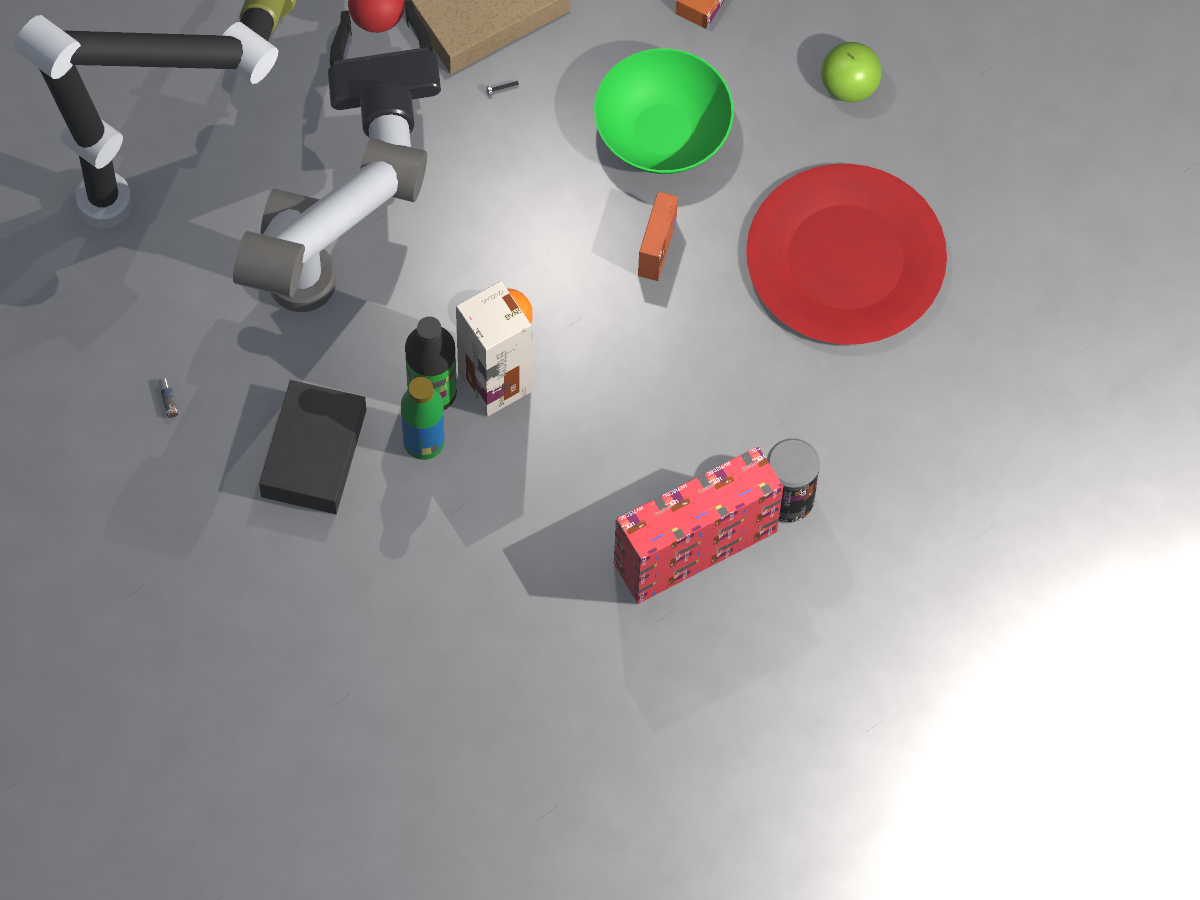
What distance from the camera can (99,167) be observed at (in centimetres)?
552.2

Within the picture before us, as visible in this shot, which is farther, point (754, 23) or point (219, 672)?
point (754, 23)

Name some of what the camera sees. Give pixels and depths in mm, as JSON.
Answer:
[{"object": "bottle", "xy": [432, 358], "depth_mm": 5453}]

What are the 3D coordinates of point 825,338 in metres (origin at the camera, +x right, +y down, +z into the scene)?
(0.288, -0.142, 5.621)

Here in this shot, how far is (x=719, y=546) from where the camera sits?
546.2cm

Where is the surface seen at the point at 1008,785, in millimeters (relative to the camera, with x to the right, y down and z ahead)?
(501, 412, 5404)

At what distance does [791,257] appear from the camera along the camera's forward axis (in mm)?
5678

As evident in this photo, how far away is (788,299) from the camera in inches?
222.30

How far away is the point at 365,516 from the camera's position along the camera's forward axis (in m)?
5.531

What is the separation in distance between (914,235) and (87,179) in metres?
1.063

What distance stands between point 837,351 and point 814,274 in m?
0.110

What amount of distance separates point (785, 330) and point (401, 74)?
0.591 m

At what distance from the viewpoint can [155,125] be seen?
5.743 metres

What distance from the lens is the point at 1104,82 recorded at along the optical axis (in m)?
5.790

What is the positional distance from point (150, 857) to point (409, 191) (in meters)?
0.895

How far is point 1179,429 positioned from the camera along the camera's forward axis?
5.595 meters
